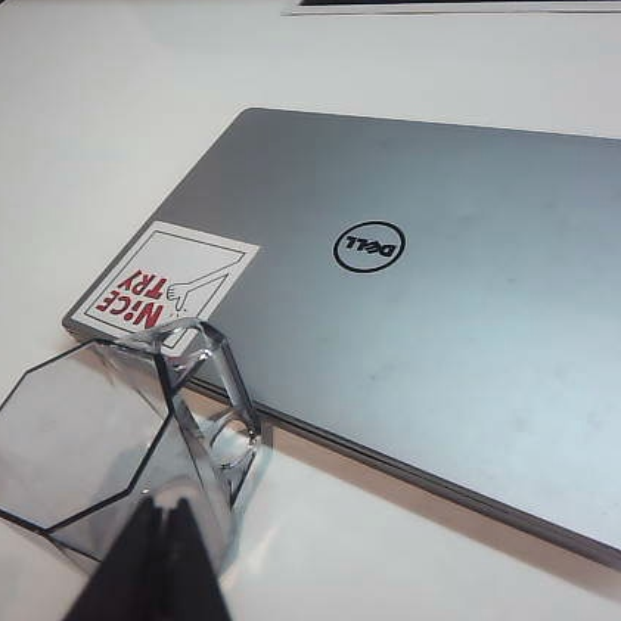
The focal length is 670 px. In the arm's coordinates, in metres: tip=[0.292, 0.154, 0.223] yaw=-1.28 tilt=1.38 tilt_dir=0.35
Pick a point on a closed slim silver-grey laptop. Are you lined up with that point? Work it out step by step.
Closed slim silver-grey laptop: at (458, 311)
Where the gripper would land if lowered straight down: below the picture
Offset right in the picture ≈ 0.068 m
Offset up in the picture ≈ 0.185 m
Picture right, in the arm's axes = (cos(yaw), sin(yaw)) = (cos(-1.28), sin(-1.28)) = (0.287, -0.958)
Picture up, in the arm's axes = (-sin(yaw), cos(yaw)) = (0.958, 0.287)
Move = offset right * picture right + offset up * picture up = 0.068 * (0.287, -0.958) + 0.185 * (0.958, 0.287) = (0.197, -0.012) m
Target = tip + move = (0.292, 0.154) + (0.197, -0.012) = (0.489, 0.142) m
Length of the move = sqrt(0.197^2 + (-0.012)^2) = 0.197 m
Lined up (within 0.02 m)? 0.197 >= 0.02, so no
